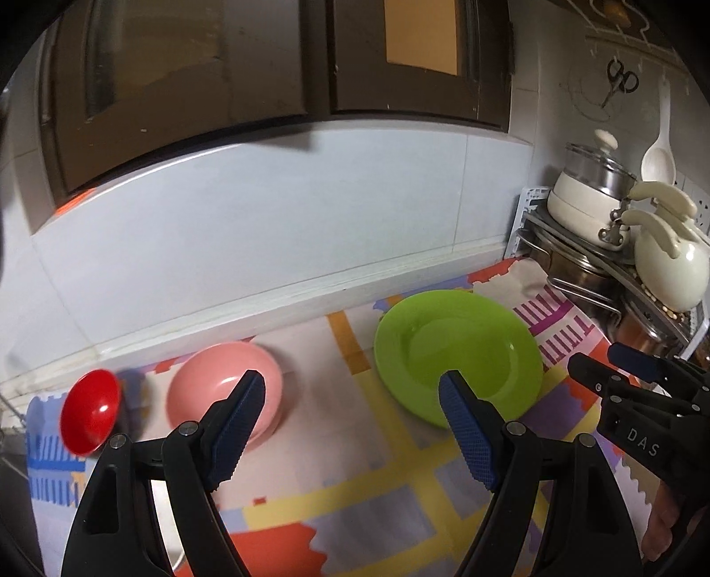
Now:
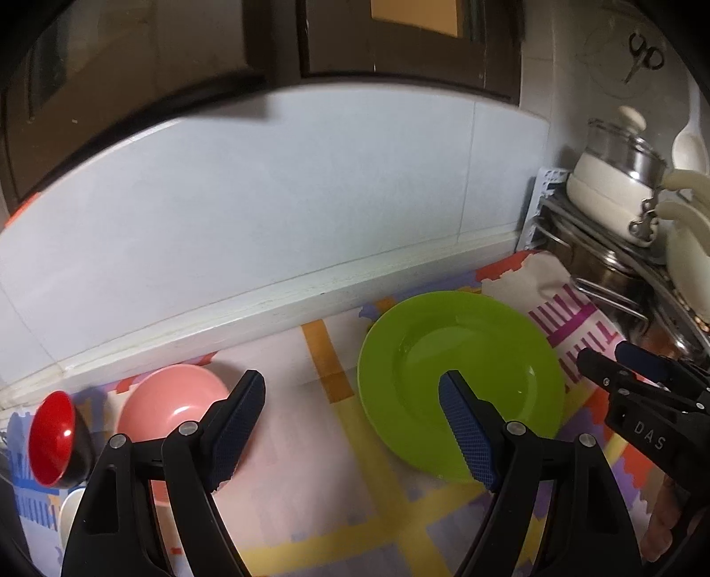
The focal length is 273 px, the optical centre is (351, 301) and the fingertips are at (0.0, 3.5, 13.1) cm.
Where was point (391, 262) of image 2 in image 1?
[399, 266]
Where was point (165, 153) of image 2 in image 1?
[227, 169]
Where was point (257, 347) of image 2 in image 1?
[289, 332]
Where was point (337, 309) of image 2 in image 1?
[356, 302]
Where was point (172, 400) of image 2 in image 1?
[215, 376]
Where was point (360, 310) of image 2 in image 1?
[374, 304]
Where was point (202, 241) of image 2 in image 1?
[249, 243]
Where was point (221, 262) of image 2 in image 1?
[264, 261]
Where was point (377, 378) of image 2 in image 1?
[390, 354]
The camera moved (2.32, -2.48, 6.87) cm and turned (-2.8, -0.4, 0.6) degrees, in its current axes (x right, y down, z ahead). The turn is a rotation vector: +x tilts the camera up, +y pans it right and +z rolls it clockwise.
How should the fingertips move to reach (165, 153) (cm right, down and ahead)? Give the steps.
Same point in image 1: (227, 169)
Lens distortion: too large to triangulate
Depth by eye: about 15.1 cm
Right of the camera: about -14.4 cm
Down from the camera: about -11.5 cm
From the fingertips = (right, down, depth) - fingertips = (-14.4, -11.5, 15.1) - (0.0, 3.5, 13.1) = (-14.4, -15.0, 2.0) cm
If I closed now, would that point be between the fingertips? no
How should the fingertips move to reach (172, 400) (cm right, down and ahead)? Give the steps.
Same point in image 1: (215, 376)
Lens distortion: too large to triangulate
Depth by eye: about 20.3 cm
Right of the camera: about -16.8 cm
Down from the camera: about 9.3 cm
From the fingertips = (right, down, depth) - fingertips = (-16.8, 9.3, 20.3) - (0.0, 3.5, 13.1) = (-16.8, 5.8, 7.2) cm
If I closed now, would that point be between the fingertips? no
